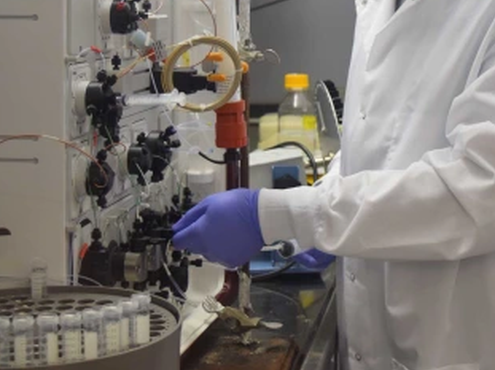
How far is the purple nitrile glove near 222,229 from where the picture was taken (m)?
2.3
